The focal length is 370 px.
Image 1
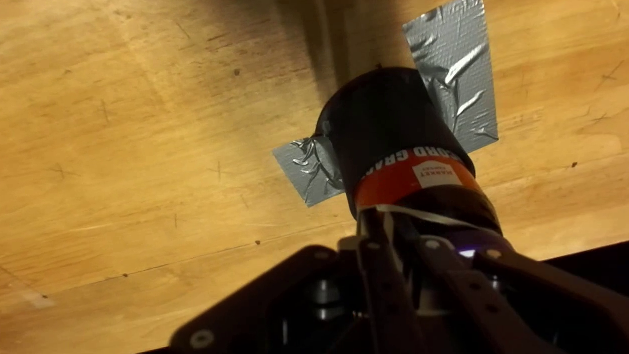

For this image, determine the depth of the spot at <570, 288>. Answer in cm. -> Approximately 10.2 cm.
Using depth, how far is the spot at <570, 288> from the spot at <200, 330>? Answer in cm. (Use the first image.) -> Approximately 9.9 cm.
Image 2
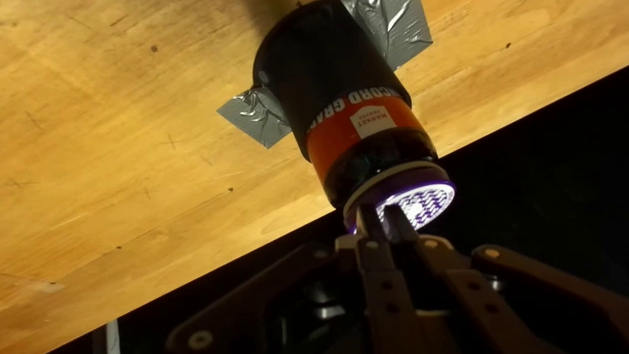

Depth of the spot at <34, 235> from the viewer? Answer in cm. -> Approximately 32.3 cm.
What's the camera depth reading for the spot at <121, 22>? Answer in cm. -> Approximately 20.2 cm.
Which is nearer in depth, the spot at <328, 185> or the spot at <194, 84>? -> The spot at <328, 185>.
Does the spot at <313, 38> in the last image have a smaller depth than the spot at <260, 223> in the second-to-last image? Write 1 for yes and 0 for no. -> 1
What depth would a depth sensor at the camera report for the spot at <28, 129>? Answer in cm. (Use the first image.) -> Approximately 24.4 cm.
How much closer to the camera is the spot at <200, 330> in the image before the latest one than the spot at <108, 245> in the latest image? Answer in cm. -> 28.9 cm.
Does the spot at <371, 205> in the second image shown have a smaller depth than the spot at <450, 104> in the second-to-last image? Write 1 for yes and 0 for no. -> 1
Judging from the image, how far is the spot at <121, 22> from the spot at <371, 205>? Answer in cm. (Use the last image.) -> Approximately 16.8 cm.
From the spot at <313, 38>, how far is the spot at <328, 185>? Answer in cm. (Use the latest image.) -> Approximately 9.4 cm.
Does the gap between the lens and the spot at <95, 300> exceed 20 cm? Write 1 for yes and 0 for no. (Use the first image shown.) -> 1
